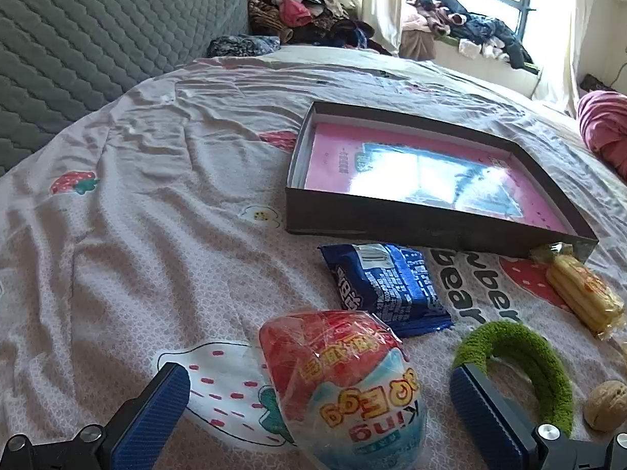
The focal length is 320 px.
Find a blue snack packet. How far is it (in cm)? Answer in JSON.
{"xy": [383, 287], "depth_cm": 17.2}
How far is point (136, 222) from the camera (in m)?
0.209
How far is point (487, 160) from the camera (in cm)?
36.8
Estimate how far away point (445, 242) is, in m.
0.233
